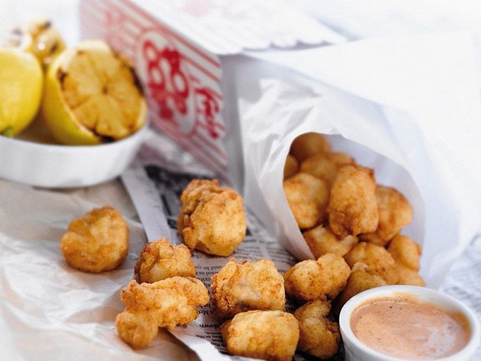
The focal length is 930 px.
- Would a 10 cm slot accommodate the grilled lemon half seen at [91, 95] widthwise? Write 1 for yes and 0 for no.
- 1
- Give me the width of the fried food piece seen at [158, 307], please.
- 2.4 cm
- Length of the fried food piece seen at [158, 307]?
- 4.7 cm
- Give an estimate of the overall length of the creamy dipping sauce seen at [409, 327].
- 5.8 cm
